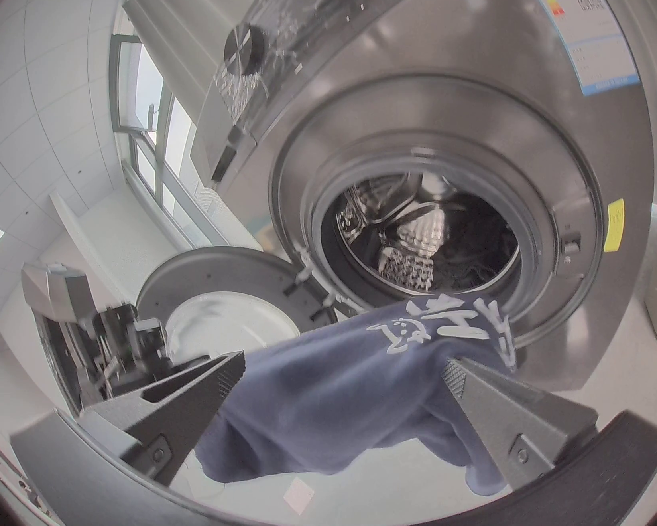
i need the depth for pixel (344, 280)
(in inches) Maybe 15.1 in.
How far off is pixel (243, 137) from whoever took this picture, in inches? Estimated at 9.3 in.
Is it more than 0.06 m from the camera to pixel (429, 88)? Yes.
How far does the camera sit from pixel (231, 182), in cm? Roughly 32.7 cm from the viewpoint.
